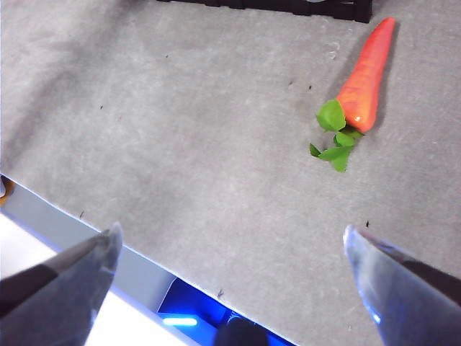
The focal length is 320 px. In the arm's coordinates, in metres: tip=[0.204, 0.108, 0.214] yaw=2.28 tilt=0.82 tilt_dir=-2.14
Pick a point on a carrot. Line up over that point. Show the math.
Carrot: at (363, 71)
Spot straight below the gripper: (297, 278)
Error right in the image: about 0.083 m
Error up in the image: about 0.194 m
Image right, in the arm's axes = (cos(yaw), sin(yaw)) = (cos(2.28), sin(2.28)) = (-0.651, 0.759)
Image up, in the arm's axes = (-sin(yaw), cos(yaw)) = (-0.759, -0.651)
Move = error right * image right + error up * image up = 0.083 * (-0.651, 0.759) + 0.194 * (-0.759, -0.651) = (-0.201, -0.063) m
New position = tip + move = (0.204, 0.108) + (-0.201, -0.063) = (0.003, 0.045) m
Distance to move = sqrt((-0.201)^2 + (-0.063)^2) = 0.211 m
Already lined up (within 0.02 m)? 0.211 >= 0.02, so no
